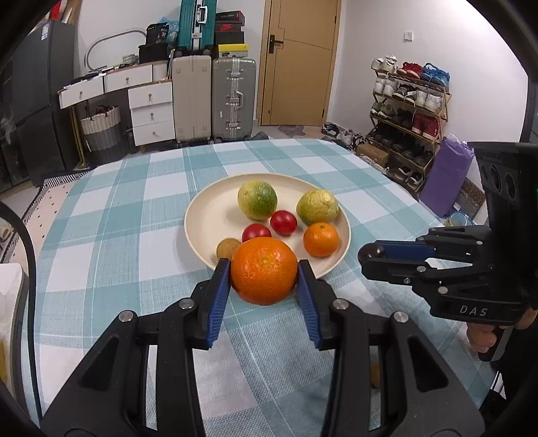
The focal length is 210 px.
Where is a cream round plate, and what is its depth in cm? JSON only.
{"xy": [214, 216], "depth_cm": 26.3}
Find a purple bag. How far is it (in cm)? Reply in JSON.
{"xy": [439, 176], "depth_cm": 104.1}
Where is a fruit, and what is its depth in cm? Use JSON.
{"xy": [264, 264], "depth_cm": 10.4}
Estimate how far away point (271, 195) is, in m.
0.244
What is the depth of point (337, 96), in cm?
213.9
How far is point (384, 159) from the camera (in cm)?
137.8
